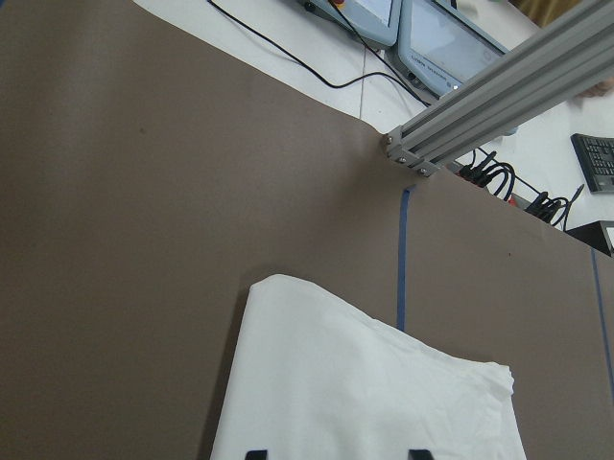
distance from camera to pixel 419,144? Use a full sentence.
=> The z-distance from the camera to pixel 419,144 is 47.4 cm.
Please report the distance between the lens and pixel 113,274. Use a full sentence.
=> By my estimate, pixel 113,274 is 30.7 cm from the camera.
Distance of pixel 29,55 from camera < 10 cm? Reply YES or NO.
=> NO
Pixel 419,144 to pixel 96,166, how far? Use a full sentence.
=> Measured point to point, pixel 419,144 and pixel 96,166 are 31.4 cm apart.
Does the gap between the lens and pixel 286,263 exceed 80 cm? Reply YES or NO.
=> NO
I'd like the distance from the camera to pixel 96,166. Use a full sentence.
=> The estimated depth of pixel 96,166 from the camera is 32.4 cm.
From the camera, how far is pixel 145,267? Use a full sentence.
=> Looking through the camera, pixel 145,267 is about 32.0 cm away.
